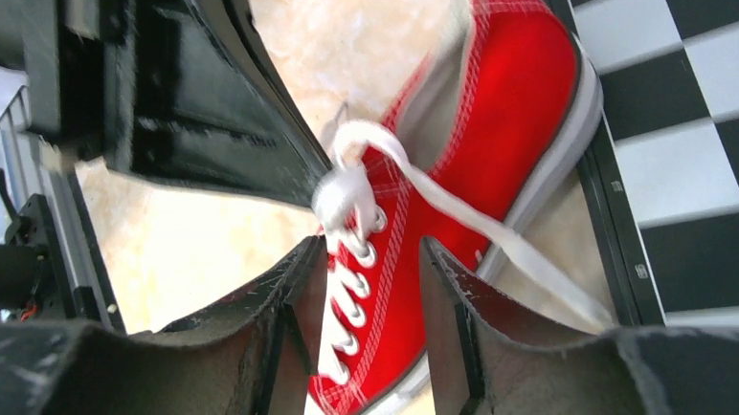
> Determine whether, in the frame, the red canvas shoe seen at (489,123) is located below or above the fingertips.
above
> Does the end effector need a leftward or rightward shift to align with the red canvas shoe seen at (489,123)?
right
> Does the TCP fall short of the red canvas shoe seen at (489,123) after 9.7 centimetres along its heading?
no
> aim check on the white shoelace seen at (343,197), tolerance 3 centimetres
yes
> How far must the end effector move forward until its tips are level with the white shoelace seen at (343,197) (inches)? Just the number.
0.5
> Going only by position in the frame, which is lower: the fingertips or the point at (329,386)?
the point at (329,386)
